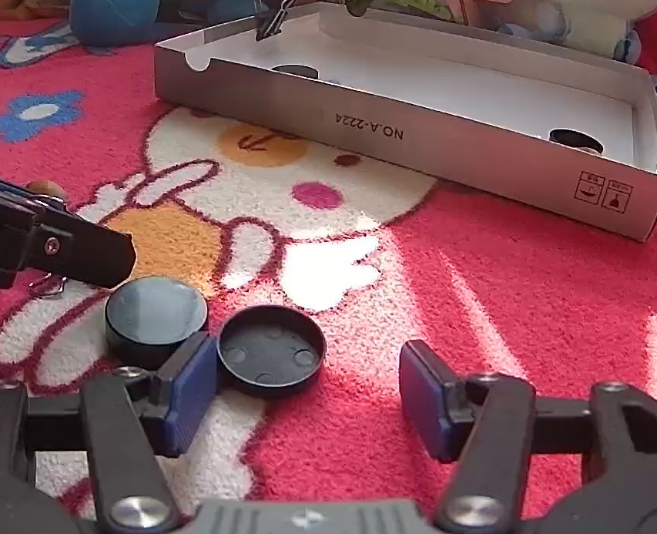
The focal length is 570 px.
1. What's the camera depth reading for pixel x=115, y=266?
17.7 centimetres.
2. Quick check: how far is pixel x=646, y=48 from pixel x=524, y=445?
54.0 centimetres.
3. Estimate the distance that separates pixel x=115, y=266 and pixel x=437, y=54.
37.8 centimetres.
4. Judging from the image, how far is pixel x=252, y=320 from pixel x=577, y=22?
39.4 centimetres.
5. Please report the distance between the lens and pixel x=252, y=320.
18.0 centimetres.
